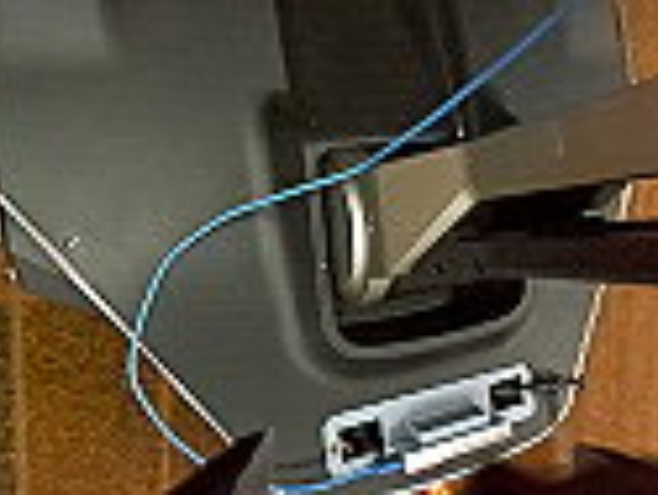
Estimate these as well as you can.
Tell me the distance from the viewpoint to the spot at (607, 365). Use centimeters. Approx. 95.6 cm.
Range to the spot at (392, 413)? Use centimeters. Approx. 41.9 cm.
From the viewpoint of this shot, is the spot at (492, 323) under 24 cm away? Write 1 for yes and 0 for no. 0
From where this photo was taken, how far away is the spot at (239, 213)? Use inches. Approx. 14.0 in.
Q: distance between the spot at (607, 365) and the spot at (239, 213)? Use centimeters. Approx. 91.0 cm.
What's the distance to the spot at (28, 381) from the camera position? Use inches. Approx. 24.8 in.
